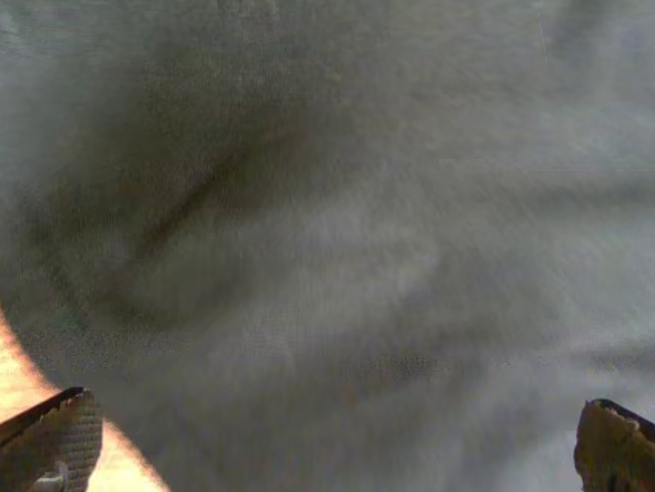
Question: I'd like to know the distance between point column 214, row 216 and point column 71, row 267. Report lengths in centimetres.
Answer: approximately 4.4 cm

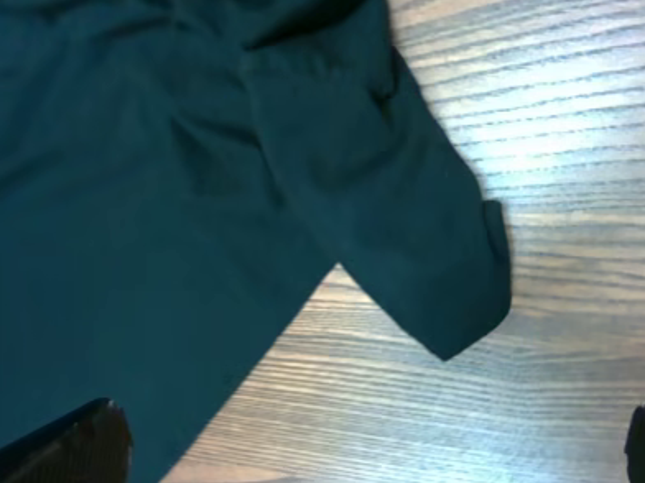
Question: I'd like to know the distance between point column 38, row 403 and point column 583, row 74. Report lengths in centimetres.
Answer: approximately 41.9 cm

